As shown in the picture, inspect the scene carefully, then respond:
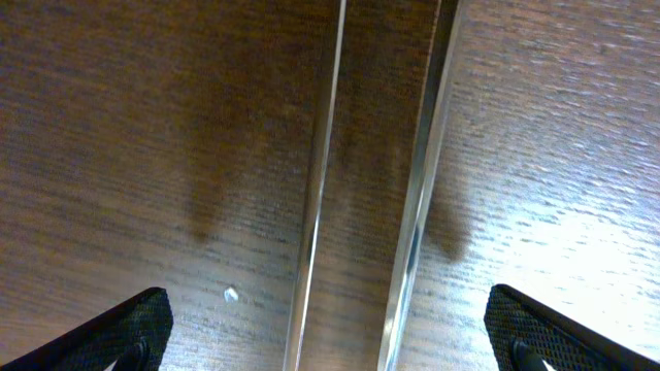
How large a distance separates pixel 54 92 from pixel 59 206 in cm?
3.5

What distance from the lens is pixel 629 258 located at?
0.339ft

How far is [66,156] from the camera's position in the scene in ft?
0.30

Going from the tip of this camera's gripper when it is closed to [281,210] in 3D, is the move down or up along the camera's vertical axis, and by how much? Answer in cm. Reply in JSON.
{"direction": "up", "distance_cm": 2.7}

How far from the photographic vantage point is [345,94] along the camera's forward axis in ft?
0.27

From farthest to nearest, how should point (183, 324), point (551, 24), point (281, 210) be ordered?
point (183, 324)
point (281, 210)
point (551, 24)

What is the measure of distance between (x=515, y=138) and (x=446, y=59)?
0.03m

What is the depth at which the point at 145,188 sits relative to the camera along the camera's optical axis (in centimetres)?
9.5

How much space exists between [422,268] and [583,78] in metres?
0.07

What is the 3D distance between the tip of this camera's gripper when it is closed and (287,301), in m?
0.02

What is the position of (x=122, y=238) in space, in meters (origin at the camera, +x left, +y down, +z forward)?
(0.065, 0.016, 0.103)

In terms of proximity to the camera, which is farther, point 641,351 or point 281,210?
point 641,351

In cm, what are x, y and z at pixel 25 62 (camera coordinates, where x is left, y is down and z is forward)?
(7.5, -3.0, 8.1)

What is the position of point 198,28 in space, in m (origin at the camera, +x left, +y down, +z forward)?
(0.031, -0.037, 0.078)

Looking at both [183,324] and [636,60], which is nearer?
[636,60]

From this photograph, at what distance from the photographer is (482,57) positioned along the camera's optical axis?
0.08 metres

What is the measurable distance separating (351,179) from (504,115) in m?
0.04

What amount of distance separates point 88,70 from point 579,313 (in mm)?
165

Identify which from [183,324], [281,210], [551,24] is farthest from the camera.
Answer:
[183,324]

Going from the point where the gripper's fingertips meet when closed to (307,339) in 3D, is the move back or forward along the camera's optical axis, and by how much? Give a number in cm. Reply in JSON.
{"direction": "forward", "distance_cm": 2.6}

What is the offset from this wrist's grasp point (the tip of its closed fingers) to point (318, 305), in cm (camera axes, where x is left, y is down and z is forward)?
(0.4, 0.7, 1.9)

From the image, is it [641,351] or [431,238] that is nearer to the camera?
[431,238]

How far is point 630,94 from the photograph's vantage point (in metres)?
0.08

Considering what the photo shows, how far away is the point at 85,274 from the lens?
0.11 m

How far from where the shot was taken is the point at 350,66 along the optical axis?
0.08m

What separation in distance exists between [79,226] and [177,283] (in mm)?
34

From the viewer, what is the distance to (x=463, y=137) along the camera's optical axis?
3.45 inches
